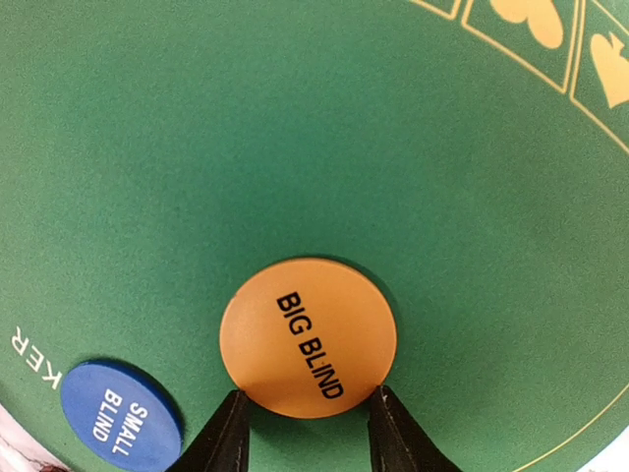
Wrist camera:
[request] What's the z-distance of the spot at pixel 546,129 from the camera, in mm?
[reply] Looks like 85 millimetres.
[request] If I'm looking through this camera, how far away is the spot at pixel 556,103, in mm?
[reply] Its depth is about 84 millimetres.
[request] How far does the camera sit from the spot at pixel 69,101, in mm?
[reply] The spot at pixel 69,101 sits about 82 millimetres away.
[request] Estimate how far from the lens the spot at pixel 24,342 is. Measure in mm.
[reply] Its depth is about 91 millimetres.
[request] How far does the camera sit from the spot at pixel 522,80, in mm?
[reply] About 83 millimetres.
[request] Please report the distance between the lens and the spot at pixel 555,311. Measure in mm.
[reply] About 92 millimetres.
